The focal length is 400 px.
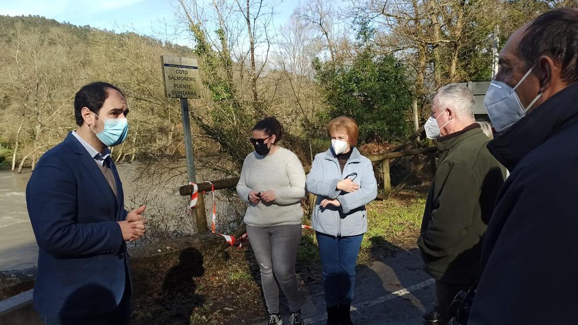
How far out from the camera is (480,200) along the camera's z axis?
2.44 m

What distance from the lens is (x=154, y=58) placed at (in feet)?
32.9

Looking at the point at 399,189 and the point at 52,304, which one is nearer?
the point at 52,304

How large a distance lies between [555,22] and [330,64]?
11.8m

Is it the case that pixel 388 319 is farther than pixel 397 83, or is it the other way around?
pixel 397 83

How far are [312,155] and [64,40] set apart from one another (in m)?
38.0

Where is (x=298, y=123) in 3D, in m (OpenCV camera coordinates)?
(0.23, -0.96, 9.89)

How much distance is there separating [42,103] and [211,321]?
117 ft

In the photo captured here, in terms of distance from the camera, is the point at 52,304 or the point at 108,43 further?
the point at 108,43

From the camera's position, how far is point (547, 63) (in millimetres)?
1110

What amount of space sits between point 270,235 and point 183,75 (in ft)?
9.67

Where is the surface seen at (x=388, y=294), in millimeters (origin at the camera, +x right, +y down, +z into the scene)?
(1104, 1459, 4405)

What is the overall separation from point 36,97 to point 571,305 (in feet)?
130

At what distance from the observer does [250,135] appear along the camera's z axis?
863 centimetres

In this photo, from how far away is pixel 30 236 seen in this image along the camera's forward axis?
1482cm

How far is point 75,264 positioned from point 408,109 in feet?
40.3

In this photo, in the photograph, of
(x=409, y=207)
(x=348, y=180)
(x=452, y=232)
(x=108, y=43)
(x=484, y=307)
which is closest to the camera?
(x=484, y=307)

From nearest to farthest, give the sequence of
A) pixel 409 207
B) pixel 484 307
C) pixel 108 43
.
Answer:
pixel 484 307
pixel 409 207
pixel 108 43

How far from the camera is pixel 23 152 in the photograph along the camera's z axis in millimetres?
35784

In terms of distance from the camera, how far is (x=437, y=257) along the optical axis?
252cm

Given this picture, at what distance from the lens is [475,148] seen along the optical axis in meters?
2.47

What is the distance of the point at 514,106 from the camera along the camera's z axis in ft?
4.46

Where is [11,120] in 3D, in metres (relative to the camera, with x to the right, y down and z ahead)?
(-25.18, -3.86, 35.83)
